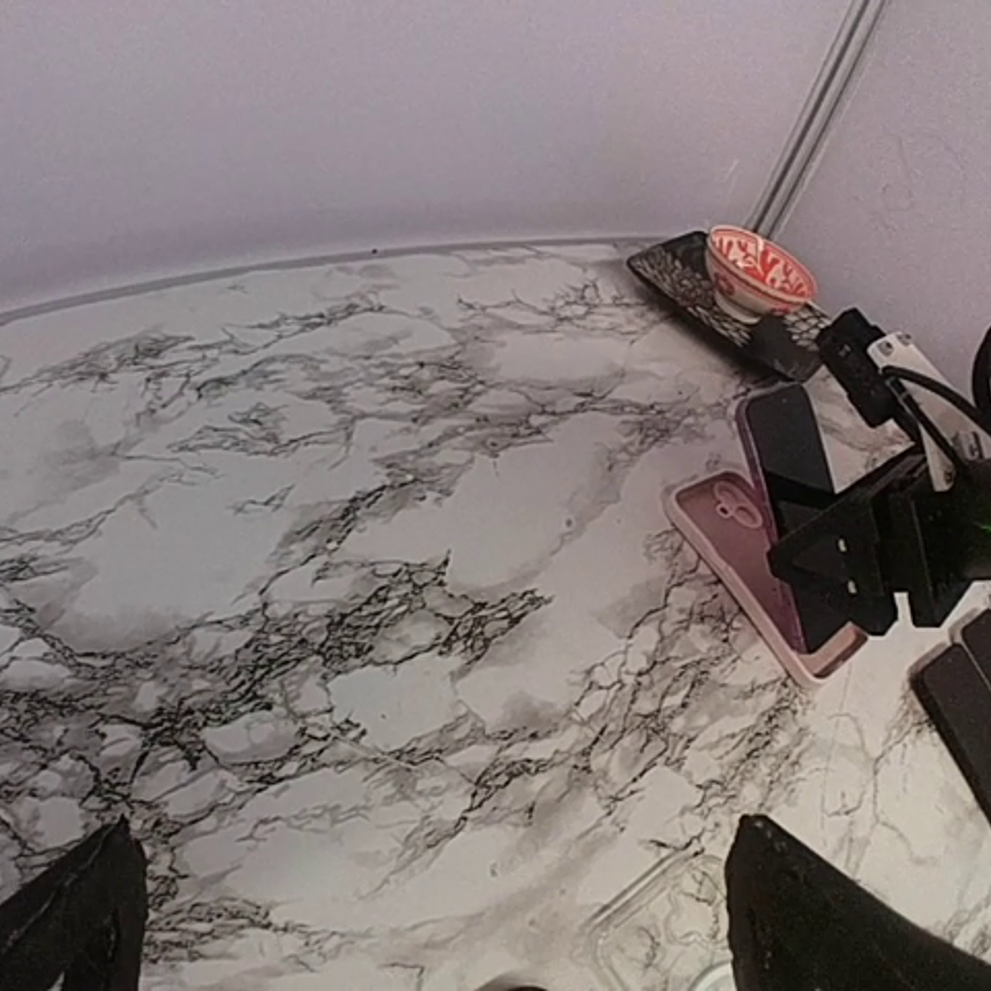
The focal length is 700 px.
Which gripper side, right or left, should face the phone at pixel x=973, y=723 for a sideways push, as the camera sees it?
Right.
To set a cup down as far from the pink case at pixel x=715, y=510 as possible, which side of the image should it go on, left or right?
Left.
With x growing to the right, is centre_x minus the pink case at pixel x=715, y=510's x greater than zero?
No.
